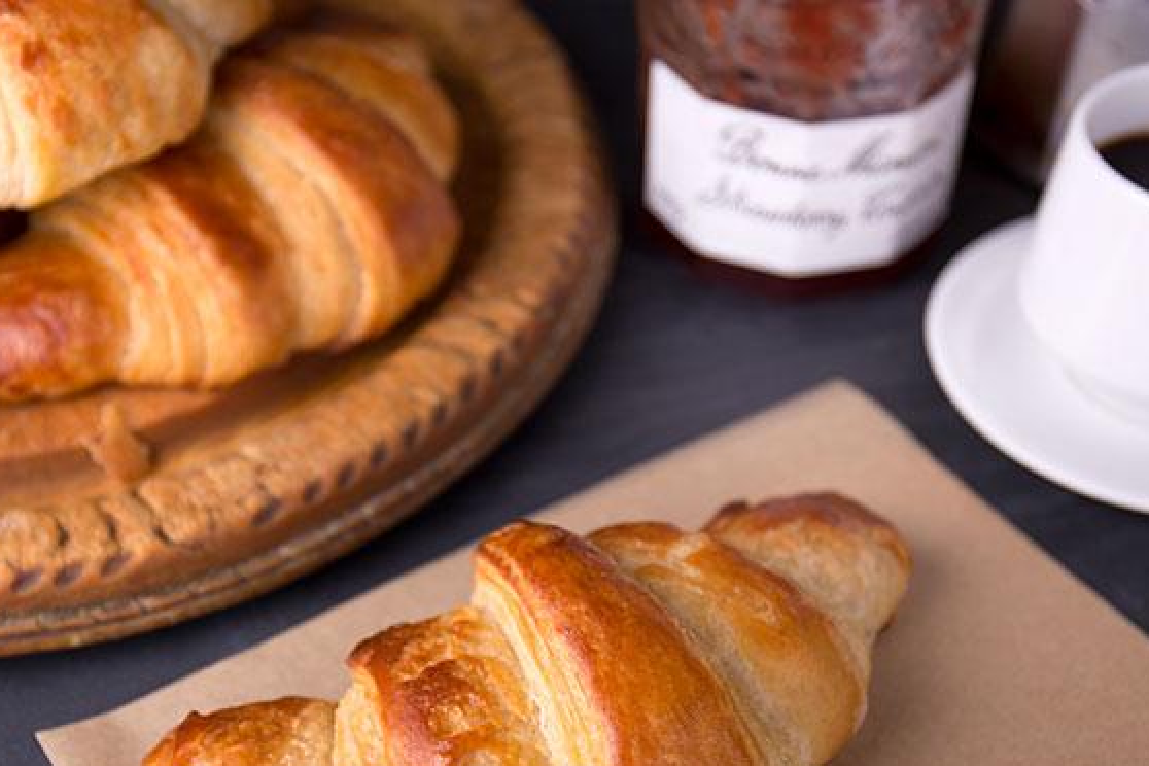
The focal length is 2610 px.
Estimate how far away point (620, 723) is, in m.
0.456
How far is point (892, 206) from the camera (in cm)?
59.8
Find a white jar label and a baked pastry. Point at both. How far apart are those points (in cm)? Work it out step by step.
White jar label: at (797, 180), depth ≈ 58.7 cm
Baked pastry: at (559, 736), depth ≈ 46.1 cm
Difference across the image ≈ 13.1 cm
Depth difference = 58.7 - 46.1 = 12.6 cm
Straight-line distance = √(difference across the image² + depth difference²) = √(13.1² + 12.6²) = 18.2 cm
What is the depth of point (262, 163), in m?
0.561
